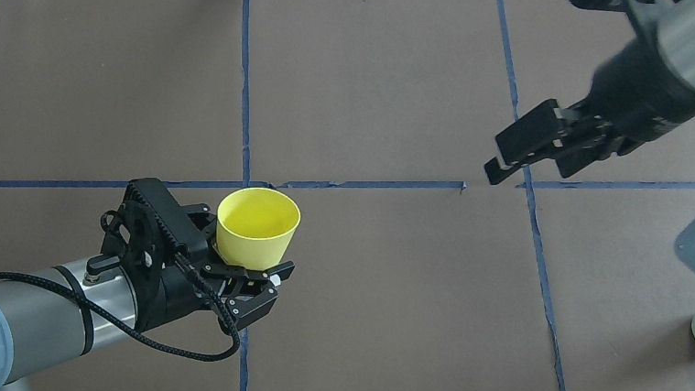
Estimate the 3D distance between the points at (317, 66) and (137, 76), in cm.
27.2
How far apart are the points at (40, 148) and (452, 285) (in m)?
0.605
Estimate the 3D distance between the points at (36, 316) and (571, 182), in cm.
75.4
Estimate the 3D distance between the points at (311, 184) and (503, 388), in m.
0.366
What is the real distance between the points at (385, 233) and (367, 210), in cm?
4.2
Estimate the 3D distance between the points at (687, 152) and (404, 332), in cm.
51.0
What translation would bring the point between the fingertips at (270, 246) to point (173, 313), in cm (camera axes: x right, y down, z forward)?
-8.5, 6.0, -10.2
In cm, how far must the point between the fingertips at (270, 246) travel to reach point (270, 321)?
19.8
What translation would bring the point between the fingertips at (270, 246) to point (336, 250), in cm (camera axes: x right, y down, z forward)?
9.2, 0.0, 21.0
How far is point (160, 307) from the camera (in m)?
0.534
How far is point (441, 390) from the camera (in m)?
0.797
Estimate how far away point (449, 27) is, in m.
0.993
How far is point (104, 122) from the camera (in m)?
0.933
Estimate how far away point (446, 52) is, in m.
0.981
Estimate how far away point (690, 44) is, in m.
0.434
